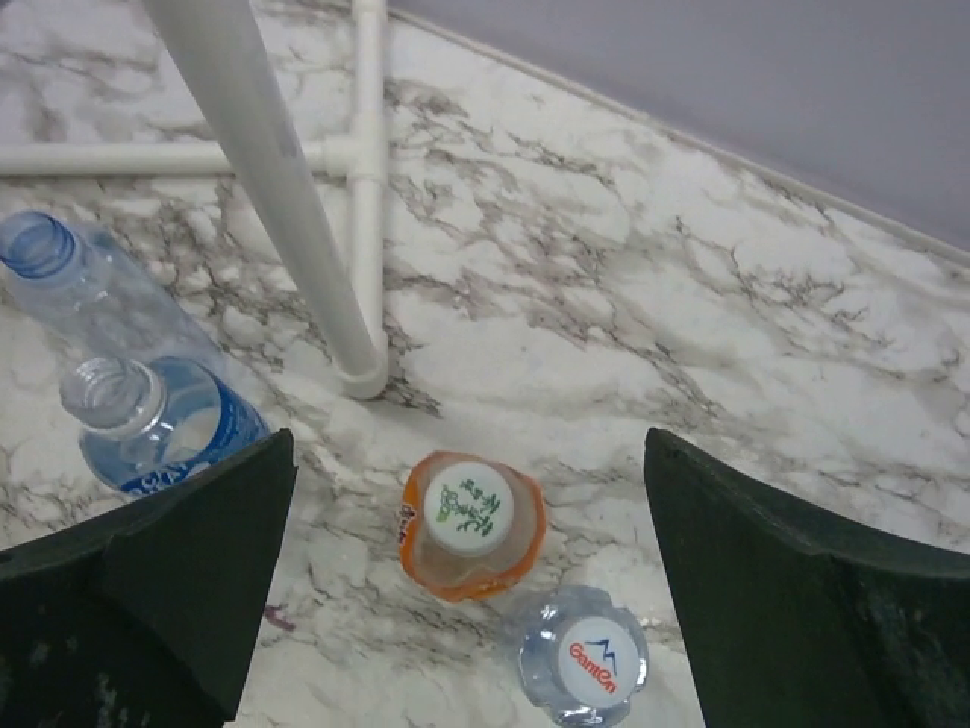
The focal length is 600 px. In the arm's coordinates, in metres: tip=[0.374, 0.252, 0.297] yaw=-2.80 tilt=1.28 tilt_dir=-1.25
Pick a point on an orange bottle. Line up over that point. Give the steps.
Orange bottle: pixel (473, 514)
Spot straight below the gripper: (465, 489)
Error right in the picture ≈ 0.003 m
Error up in the picture ≈ -0.007 m
Picture right, in the arm's axes = (cos(yaw), sin(yaw)) = (cos(-2.80), sin(-2.80)) = (-0.942, -0.335)
Picture up, in the arm's axes = (-sin(yaw), cos(yaw)) = (0.335, -0.942)
Move = error right · picture right + error up · picture up = 0.003 · (-0.942, -0.335) + (-0.007) · (0.335, -0.942) = (-0.005, 0.006) m
New position = tip + move = (0.374, 0.252) + (-0.005, 0.006) = (0.369, 0.258) m
Length of the move = √((-0.005)² + 0.006²) = 0.008 m
Already lined up (within 0.02 m)? 0.008 < 0.02, so yes
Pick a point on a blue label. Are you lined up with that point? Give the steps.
Blue label: pixel (240, 428)
Spot straight below the gripper: (465, 489)
Error right in the picture ≈ -0.105 m
Error up in the picture ≈ 0.045 m
Picture right, in the arm's axes = (cos(yaw), sin(yaw)) = (cos(-2.80), sin(-2.80)) = (-0.942, -0.335)
Picture up, in the arm's axes = (-sin(yaw), cos(yaw)) = (0.335, -0.942)
Move = error right · picture right + error up · picture up = -0.105 · (-0.942, -0.335) + 0.045 · (0.335, -0.942) = (0.114, -0.007) m
New position = tip + move = (0.374, 0.252) + (0.114, -0.007) = (0.488, 0.245) m
Length of the move = √(0.114² + (-0.007)²) = 0.114 m
Lined up (within 0.02 m)? 0.114 ≥ 0.02, so no
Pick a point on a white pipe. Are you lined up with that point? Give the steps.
White pipe: pixel (214, 41)
Spot straight below the gripper: (465, 489)
Error right in the picture ≈ -0.068 m
Error up in the picture ≈ 0.102 m
Picture right, in the arm's axes = (cos(yaw), sin(yaw)) = (cos(-2.80), sin(-2.80)) = (-0.942, -0.335)
Picture up, in the arm's axes = (-sin(yaw), cos(yaw)) = (0.335, -0.942)
Move = error right · picture right + error up · picture up = -0.068 · (-0.942, -0.335) + 0.102 · (0.335, -0.942) = (0.098, -0.073) m
New position = tip + move = (0.374, 0.252) + (0.098, -0.073) = (0.472, 0.179) m
Length of the move = √(0.098² + (-0.073)²) = 0.122 m
Lined up (within 0.02 m)? 0.122 ≥ 0.02, so no
